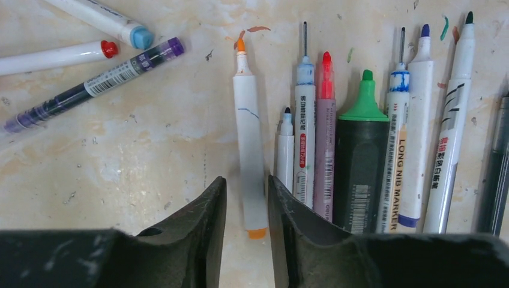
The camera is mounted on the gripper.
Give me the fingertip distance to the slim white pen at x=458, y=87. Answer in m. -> around 0.127 metres
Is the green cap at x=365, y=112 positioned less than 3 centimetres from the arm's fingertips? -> no
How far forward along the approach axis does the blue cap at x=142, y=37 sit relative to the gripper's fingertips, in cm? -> around 5.6 centimetres
